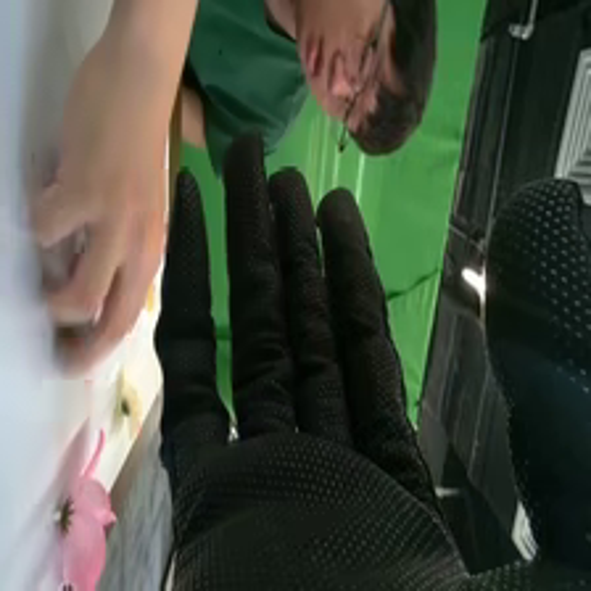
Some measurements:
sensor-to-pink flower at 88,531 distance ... 24 cm.
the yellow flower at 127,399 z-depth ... 33 cm.
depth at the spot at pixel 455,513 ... 251 cm.
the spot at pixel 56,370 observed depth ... 23 cm.
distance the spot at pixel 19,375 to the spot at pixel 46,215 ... 6 cm.
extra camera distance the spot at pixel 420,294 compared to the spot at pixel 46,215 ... 124 cm.
